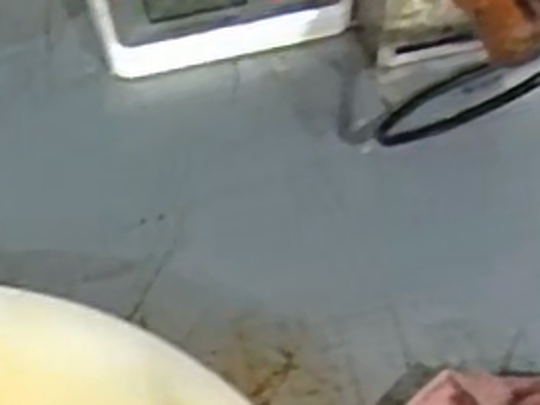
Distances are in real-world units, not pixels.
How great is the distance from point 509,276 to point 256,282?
0.13 m

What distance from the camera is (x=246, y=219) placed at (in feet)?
2.08

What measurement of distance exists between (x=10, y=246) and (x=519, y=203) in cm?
27.4

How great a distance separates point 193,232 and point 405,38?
17.4 centimetres

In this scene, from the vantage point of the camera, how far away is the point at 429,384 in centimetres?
54.9

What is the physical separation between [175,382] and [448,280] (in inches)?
6.70

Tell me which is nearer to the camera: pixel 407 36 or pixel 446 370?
pixel 446 370

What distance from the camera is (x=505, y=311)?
587mm

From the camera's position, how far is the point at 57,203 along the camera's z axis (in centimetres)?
63.9

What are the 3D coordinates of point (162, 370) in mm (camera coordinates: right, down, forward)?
(-48, 75, 501)

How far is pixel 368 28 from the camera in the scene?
0.71 metres

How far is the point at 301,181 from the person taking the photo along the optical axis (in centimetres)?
64.1

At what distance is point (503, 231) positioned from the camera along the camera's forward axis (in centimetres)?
61.1

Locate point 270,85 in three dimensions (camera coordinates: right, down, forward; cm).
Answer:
(-0.1, -6.9, 67.9)

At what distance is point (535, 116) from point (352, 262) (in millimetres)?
135

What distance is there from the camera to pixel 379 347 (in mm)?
572

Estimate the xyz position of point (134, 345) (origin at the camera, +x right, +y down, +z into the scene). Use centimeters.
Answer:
(-6.1, 6.5, 50.8)

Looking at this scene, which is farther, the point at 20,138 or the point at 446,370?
the point at 20,138

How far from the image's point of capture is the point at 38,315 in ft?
1.69

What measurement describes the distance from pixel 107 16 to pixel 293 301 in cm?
21.5
